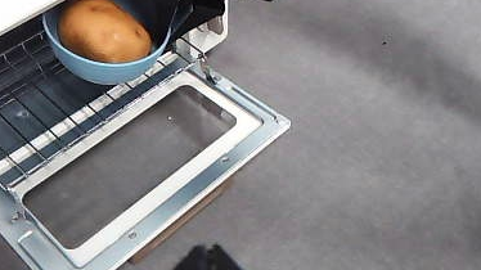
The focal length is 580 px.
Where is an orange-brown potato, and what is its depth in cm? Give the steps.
Position in the image: (98, 30)
Opposite edges: (59, 21), (150, 39)
Apparent size = √((150 − 59)² + (39 − 21)²) = 93 px
Actual size ≈ 8.8 cm
Depth = focal length × actual size / apparent size = 580 × 8.8 / 93 = 54.9 cm
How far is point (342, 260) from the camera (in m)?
0.560
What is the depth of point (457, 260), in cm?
55.6
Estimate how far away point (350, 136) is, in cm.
65.2
